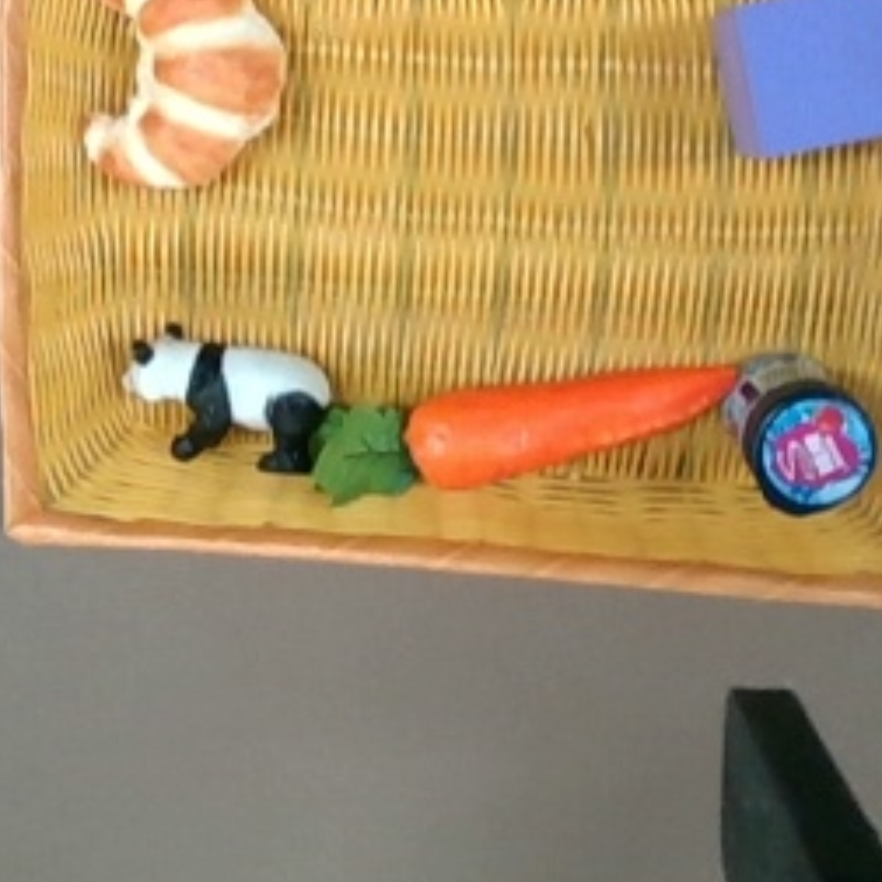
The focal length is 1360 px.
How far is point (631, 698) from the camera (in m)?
0.62
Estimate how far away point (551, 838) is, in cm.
62.6
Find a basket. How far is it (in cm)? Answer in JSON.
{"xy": [495, 187], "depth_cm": 59.8}
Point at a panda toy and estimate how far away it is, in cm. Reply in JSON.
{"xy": [264, 390], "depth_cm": 58.3}
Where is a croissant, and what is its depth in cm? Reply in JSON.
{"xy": [215, 68], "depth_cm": 55.4}
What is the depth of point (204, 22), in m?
0.56
